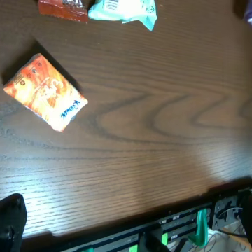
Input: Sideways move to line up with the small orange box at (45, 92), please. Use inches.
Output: left by 3.6 inches
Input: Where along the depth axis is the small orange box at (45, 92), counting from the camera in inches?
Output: 9.3 inches
